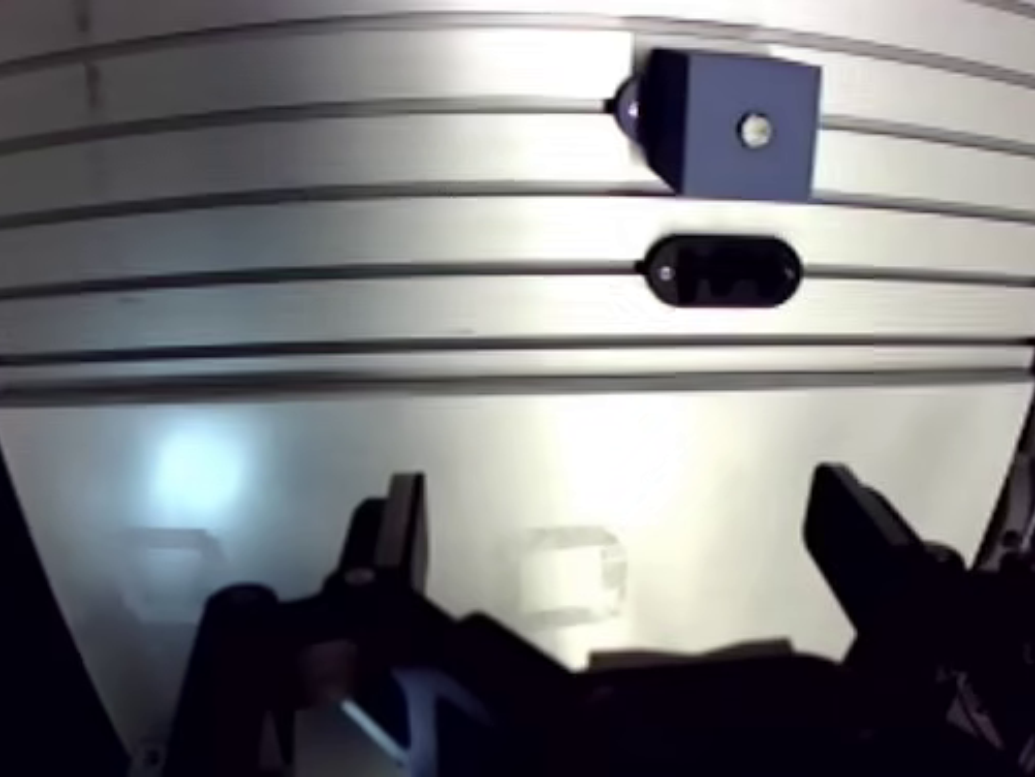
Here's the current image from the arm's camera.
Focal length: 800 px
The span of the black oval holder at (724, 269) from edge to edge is four centimetres.
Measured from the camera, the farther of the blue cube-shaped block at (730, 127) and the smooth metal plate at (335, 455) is the smooth metal plate.
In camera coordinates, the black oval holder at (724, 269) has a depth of forty-seven centimetres.
